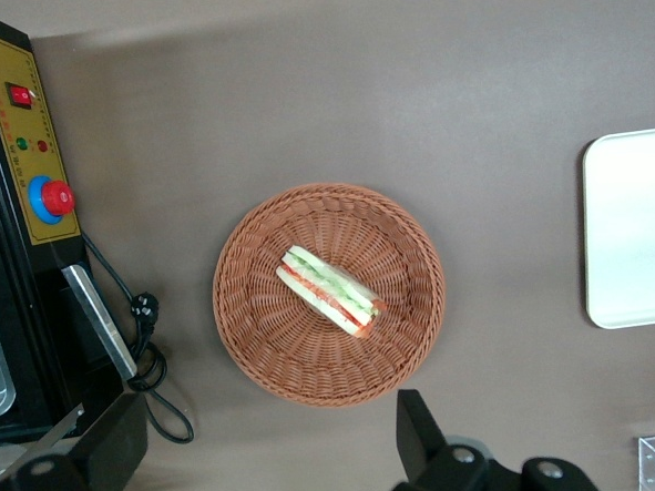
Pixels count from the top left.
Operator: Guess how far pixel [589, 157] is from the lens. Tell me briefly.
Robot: Around 568 millimetres.
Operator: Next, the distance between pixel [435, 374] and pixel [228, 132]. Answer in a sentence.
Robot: It comes to 443 millimetres.
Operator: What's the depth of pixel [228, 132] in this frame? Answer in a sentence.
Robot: The camera is 564 millimetres from pixel [228, 132].
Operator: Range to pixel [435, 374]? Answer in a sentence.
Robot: Its depth is about 619 millimetres.
